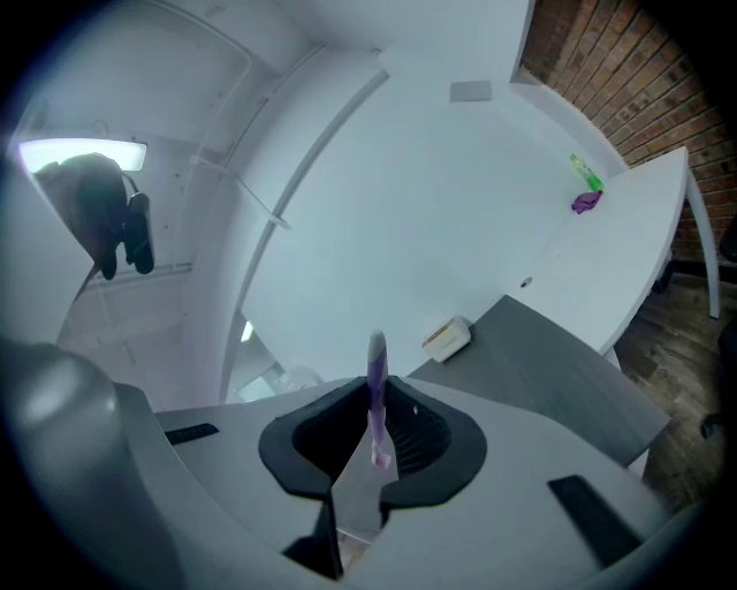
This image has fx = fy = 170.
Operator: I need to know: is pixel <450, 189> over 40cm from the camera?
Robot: Yes
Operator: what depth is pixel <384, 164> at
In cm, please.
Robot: ~71.6cm
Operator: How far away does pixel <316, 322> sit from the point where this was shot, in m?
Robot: ~1.016m
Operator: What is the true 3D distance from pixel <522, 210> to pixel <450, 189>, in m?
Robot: ~0.321m
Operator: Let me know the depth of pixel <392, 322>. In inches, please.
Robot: ~33.4in
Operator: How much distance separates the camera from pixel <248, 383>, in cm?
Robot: ~302.8cm
